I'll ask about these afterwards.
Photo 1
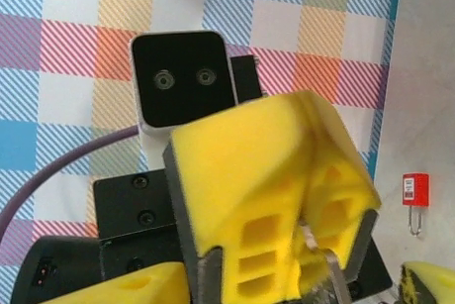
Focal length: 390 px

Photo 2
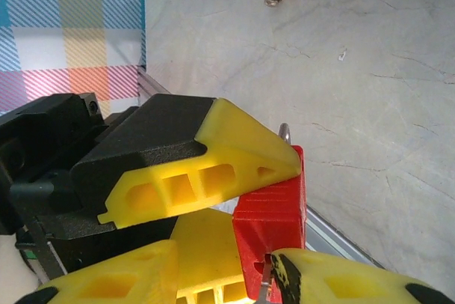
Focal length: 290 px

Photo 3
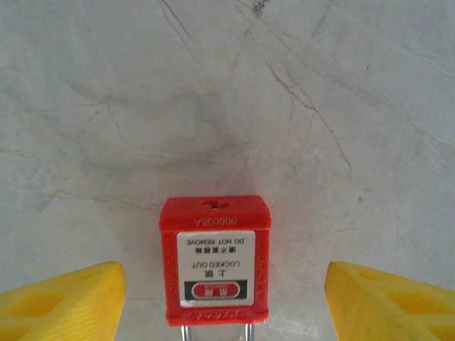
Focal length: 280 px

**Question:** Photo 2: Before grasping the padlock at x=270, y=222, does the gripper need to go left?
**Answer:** No.

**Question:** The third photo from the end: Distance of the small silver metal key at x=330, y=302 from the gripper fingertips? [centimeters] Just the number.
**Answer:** 1.0

